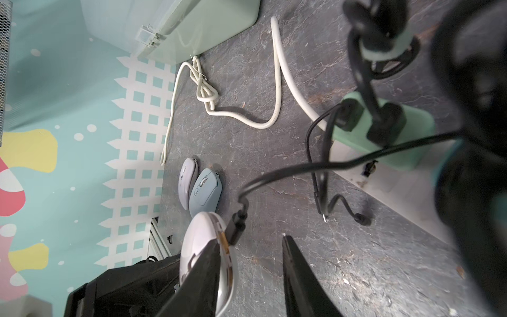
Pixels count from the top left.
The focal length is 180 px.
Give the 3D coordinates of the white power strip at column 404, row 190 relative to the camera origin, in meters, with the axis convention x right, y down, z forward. (0.099, 0.022, 0.113)
